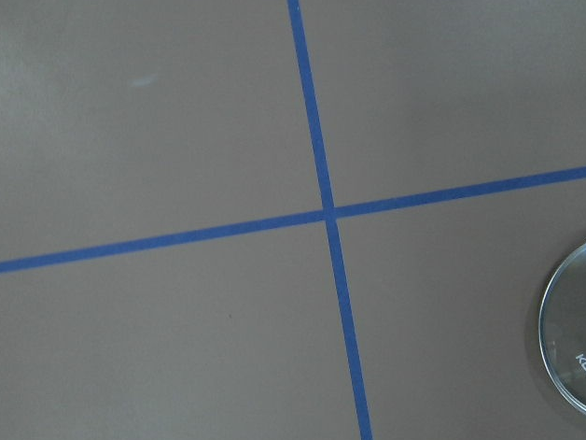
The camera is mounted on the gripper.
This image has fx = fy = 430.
The surface at <402, 97> is how far from the camera? (Unit: cm) Digits only.
38.3
Report the depth value at the surface at <103, 149>. (Unit: cm) Digits only.
38.3
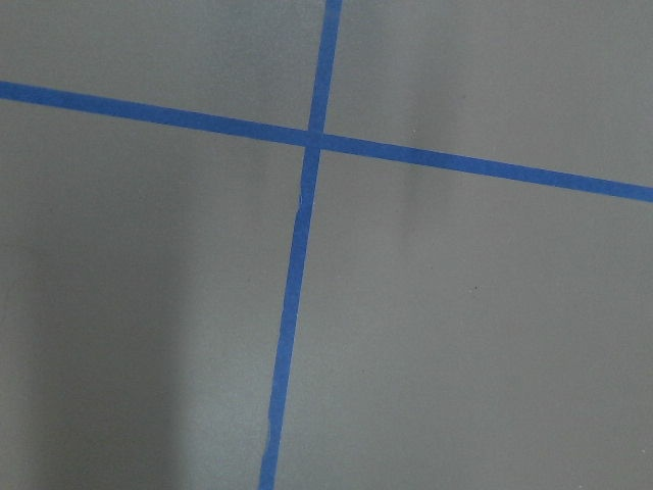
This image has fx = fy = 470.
The surface at <12, 407> is how far from the camera? (Unit: cm) Digits only.
28.8
Report the depth value at the surface at <308, 121>. (Unit: cm) Digits only.
29.8
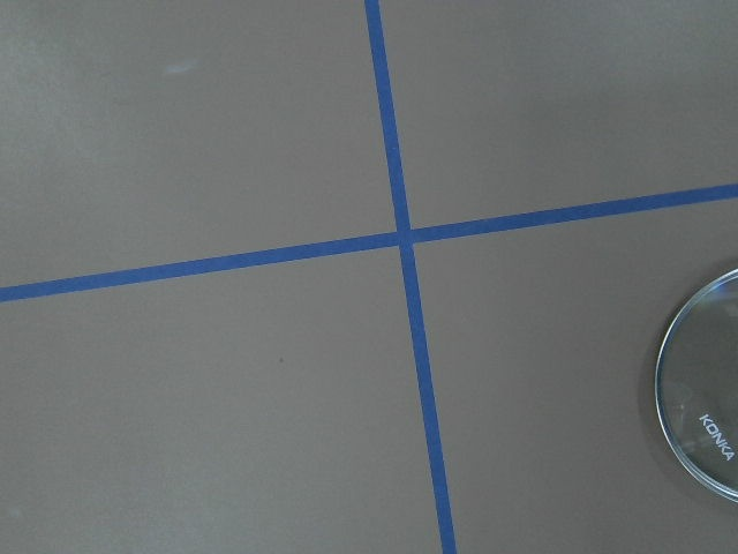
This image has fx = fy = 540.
The surface at <60, 483> is how far from the camera? (Unit: cm) Digits only.
39.0
Report the depth value at the surface at <524, 146>. (Unit: cm) Digits only.
38.5
